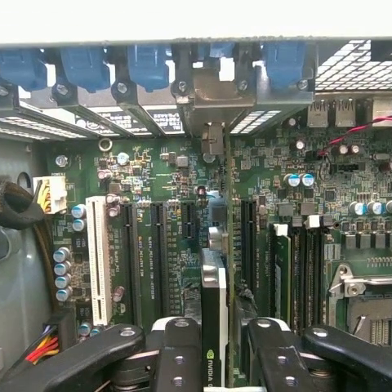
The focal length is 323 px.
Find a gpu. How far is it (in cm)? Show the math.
Pixel: (216, 314)
Endpoints: (202, 317), (227, 317)
Apparent size = 227 − 202 = 25 px
Actual size ≈ 1.1 cm
Depth = focal length × actual size ÷ apparent size = 323 × 1.1 ÷ 25 = 14.2 cm
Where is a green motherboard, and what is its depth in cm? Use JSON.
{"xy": [349, 237], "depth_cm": 22.1}
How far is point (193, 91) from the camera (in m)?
0.109
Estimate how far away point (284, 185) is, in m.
0.221
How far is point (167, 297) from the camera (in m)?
0.226
